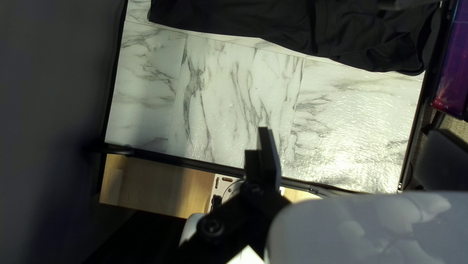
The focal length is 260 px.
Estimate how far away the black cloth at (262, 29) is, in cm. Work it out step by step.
Real span ~ 66.1 cm
Edge pixels: (159, 23), (427, 39)
Span in the image = sqrt((427 - 159)**2 + (39 - 23)**2) = 268 px
Distance from the camera = focal length * real span / span in the image = 260 * 66.1 / 268 = 64.1 cm
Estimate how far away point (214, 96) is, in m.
0.671
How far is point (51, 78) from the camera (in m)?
0.483
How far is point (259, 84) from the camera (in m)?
0.671
